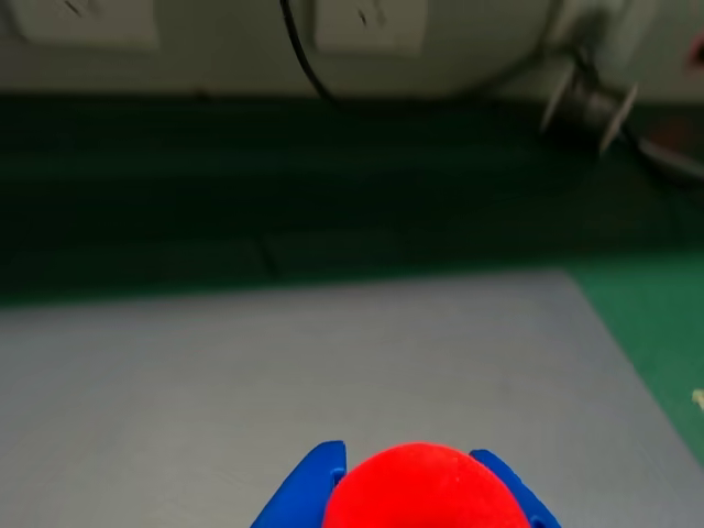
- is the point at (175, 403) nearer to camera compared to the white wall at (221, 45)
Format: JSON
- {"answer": true}
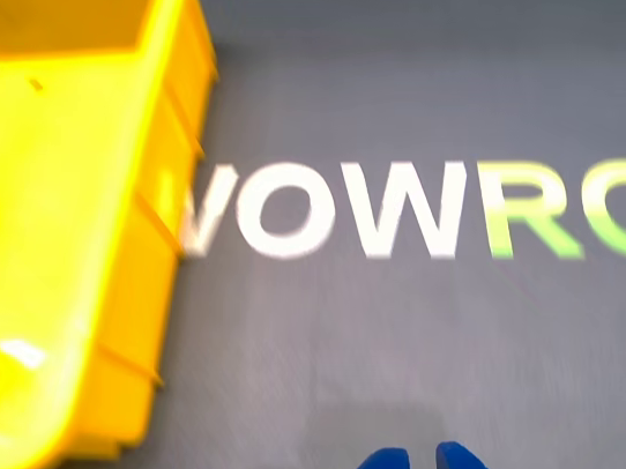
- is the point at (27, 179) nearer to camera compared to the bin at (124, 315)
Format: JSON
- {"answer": false}
